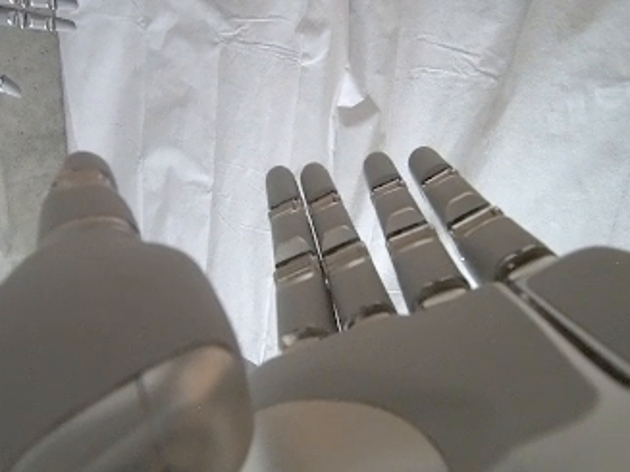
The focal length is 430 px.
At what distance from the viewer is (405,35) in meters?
0.693

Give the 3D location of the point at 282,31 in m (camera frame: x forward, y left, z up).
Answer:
(0.779, 0.062, 0.348)

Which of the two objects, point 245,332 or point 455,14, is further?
point 245,332

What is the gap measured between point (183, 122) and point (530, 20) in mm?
678

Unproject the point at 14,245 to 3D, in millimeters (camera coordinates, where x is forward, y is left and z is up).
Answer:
(1030, 757, -22)

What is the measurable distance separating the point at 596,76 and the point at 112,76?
91.9 centimetres

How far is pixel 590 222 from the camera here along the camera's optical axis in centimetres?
68.0

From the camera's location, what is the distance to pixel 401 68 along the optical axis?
70.7cm

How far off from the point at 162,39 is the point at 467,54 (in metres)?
0.606

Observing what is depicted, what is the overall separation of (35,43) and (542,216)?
1.068 meters

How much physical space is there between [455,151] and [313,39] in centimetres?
31.0

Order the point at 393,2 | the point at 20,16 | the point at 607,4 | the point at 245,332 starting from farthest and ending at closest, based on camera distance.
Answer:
the point at 245,332 → the point at 393,2 → the point at 607,4 → the point at 20,16

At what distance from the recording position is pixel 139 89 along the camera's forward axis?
3.106 ft

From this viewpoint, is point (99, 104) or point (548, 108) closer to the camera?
point (548, 108)

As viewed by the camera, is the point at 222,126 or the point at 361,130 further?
the point at 222,126

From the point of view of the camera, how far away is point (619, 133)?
635mm

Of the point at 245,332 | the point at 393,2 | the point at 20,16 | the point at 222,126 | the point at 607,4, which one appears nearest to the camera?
the point at 20,16

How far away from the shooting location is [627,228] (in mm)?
666

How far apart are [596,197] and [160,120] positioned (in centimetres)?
84.8

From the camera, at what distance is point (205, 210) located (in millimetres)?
993

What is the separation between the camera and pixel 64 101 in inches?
39.23

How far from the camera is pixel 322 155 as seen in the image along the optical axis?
807 mm

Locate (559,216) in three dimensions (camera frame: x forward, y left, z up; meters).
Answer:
(0.695, -0.379, 0.029)
